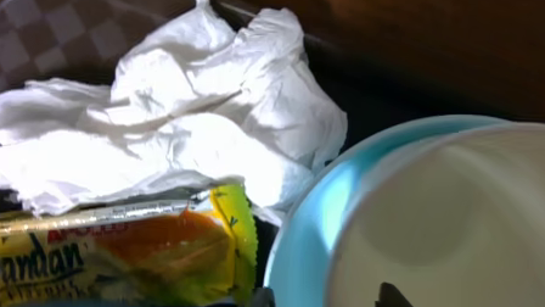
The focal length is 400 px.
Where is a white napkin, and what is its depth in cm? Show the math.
Position in the image: (215, 111)
Edges: (32, 209), (309, 70)
Size in pixels = sqrt((309 - 32)^2 + (209 - 70)^2) = 310 px
True size ≈ 10.7 cm
Depth = focal length * true size / size in pixels = 400 * 10.7 / 310 = 13.8 cm
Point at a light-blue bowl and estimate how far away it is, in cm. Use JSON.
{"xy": [299, 260], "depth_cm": 12.3}
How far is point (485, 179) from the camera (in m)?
0.122
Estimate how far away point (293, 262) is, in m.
0.122
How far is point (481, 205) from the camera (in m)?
0.125
